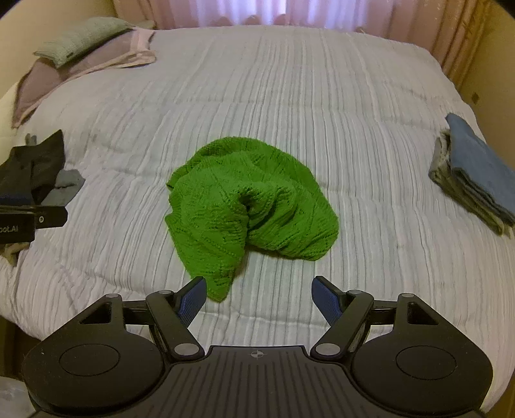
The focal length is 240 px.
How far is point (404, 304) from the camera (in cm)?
7.4
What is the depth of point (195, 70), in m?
0.708
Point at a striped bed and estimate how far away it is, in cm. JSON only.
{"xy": [290, 103], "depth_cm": 59.8}
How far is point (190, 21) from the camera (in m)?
1.200
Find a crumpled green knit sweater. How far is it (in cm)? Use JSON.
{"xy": [251, 206], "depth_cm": 37.0}
